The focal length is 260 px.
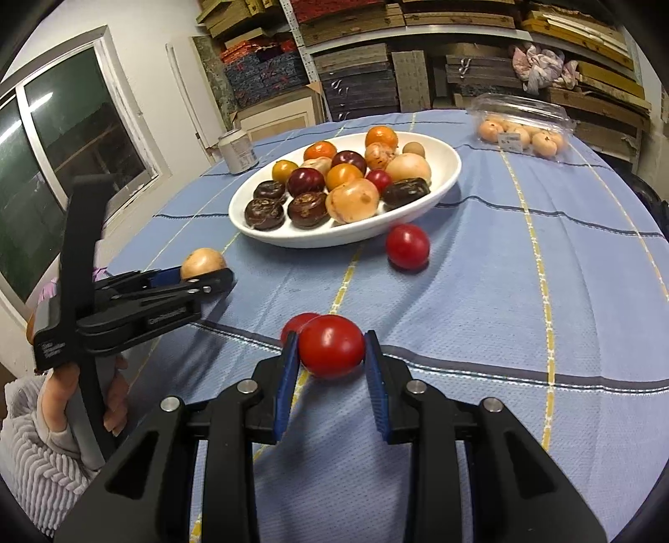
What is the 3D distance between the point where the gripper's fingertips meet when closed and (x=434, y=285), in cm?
8.3

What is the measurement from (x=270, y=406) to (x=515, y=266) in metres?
0.183

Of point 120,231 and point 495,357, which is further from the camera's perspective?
point 120,231

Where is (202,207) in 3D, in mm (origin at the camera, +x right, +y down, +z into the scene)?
(-228, -120, 406)

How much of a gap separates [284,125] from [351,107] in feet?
1.269

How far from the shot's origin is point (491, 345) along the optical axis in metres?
0.125

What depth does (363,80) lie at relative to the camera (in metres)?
1.038

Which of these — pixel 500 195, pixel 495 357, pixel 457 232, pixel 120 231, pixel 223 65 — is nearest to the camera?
pixel 495 357

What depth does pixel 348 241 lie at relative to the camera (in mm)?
191

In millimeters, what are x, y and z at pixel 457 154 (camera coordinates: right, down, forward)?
(130, -123, 219)

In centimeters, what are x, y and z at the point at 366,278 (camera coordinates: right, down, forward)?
(2.6, 0.3, 18.8)

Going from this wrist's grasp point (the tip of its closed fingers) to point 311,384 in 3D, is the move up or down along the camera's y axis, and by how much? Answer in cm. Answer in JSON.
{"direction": "down", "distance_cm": 2.8}

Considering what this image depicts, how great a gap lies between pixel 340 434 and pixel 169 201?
1.963ft

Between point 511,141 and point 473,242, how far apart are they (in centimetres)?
24.4

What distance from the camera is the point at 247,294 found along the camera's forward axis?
212 mm

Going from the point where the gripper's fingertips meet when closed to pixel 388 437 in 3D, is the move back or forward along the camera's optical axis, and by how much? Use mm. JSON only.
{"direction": "back", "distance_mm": 66}

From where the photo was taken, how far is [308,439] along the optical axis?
4.65 inches

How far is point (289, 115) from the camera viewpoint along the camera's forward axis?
1209 mm

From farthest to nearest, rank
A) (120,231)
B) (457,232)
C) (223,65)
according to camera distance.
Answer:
(223,65)
(120,231)
(457,232)

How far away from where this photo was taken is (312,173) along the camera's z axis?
0.251 meters

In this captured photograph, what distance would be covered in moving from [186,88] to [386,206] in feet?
5.313

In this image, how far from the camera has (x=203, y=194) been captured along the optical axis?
0.454 m

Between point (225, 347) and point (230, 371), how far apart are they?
0.023 metres

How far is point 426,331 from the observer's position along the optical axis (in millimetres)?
141

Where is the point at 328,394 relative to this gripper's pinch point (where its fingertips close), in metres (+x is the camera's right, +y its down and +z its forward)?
(-0.002, 0.032, 0.006)

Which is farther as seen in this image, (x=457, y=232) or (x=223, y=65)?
(x=223, y=65)

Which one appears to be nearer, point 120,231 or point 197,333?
point 197,333
